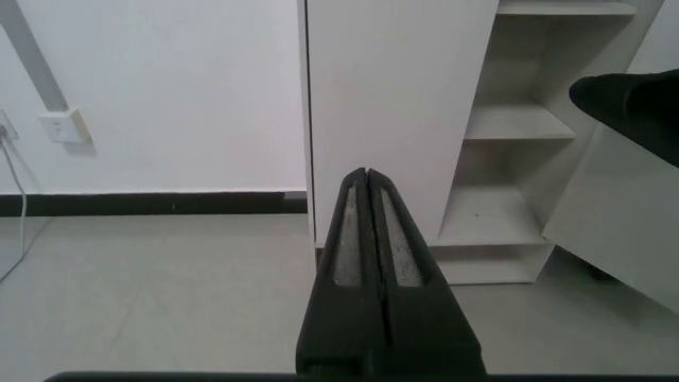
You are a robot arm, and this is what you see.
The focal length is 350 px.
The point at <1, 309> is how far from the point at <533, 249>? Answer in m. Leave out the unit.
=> 1.003
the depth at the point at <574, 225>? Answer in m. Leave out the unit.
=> 0.561
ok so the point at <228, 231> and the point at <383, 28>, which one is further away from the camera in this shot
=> point at <228, 231>
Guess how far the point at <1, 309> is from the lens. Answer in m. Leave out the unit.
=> 0.614
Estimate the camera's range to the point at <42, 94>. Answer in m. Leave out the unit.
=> 0.623
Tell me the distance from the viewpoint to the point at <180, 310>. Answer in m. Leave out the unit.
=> 0.620
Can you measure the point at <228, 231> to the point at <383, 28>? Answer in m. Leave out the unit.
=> 0.545
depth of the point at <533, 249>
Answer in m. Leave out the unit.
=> 0.682
